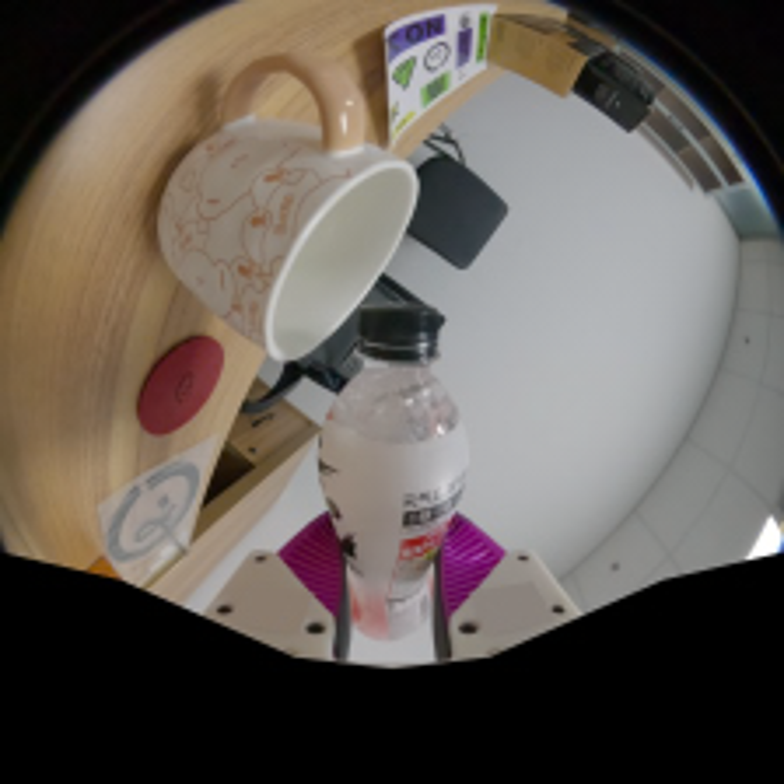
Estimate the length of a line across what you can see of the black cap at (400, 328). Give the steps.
Physical size: about 1.8 cm
Edges: (400, 302), (400, 362)
Apparent size = 362 - 302 = 60 px
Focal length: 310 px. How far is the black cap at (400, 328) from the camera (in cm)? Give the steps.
Distance from the camera = focal length * physical size / apparent size = 310 * 1.8 / 60 = 9.3 cm
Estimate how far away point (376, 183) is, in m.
0.109
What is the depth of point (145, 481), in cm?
19.1
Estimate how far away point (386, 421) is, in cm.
9.0
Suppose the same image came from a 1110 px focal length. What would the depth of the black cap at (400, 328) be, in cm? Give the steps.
Distance from the camera = focal length * physical size / apparent size = 1110 * 1.8 / 60 = 33.3 cm
